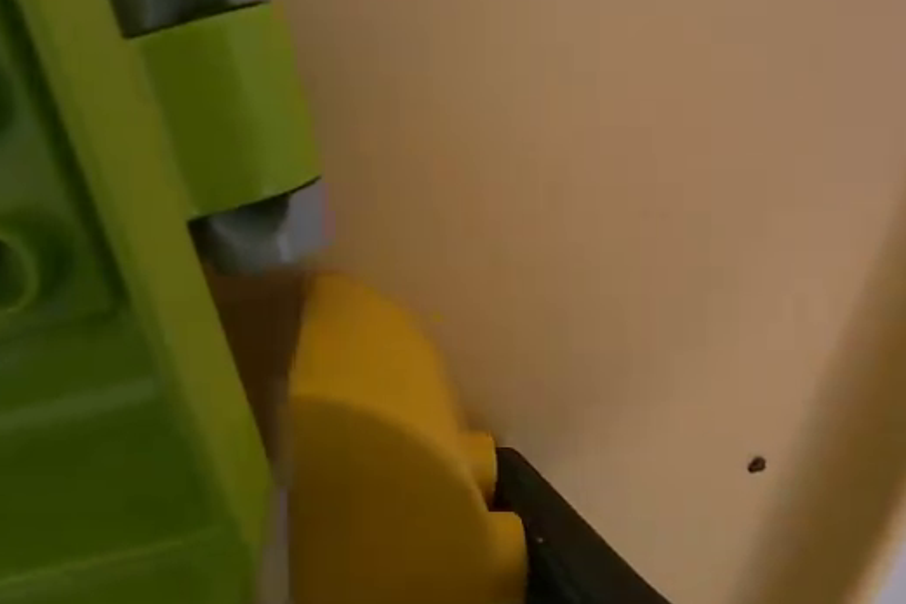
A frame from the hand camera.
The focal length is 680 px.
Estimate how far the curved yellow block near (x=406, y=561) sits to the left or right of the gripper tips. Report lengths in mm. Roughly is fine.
4 mm to the right
